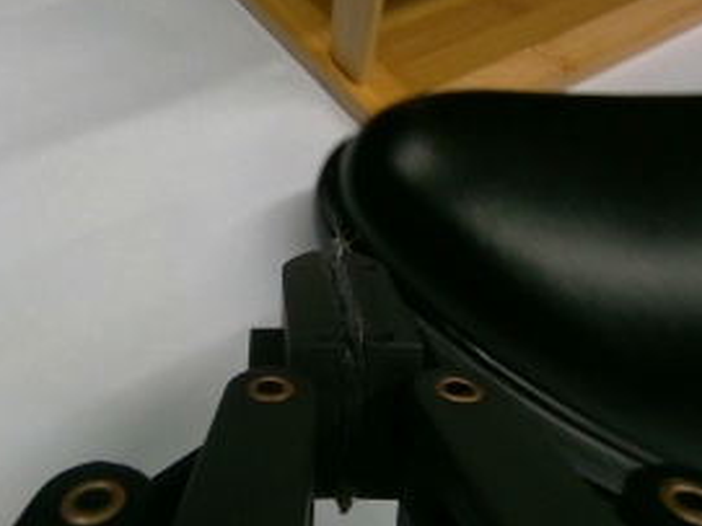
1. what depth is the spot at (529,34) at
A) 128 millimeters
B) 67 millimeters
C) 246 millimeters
C)
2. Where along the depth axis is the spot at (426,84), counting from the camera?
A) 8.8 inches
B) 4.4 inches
A)
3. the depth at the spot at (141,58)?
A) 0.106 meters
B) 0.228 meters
B)
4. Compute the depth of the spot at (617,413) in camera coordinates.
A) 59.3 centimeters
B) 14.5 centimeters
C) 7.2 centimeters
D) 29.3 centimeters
B)
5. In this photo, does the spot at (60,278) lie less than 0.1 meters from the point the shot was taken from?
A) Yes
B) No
B)
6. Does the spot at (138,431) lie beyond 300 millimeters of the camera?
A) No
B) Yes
A)
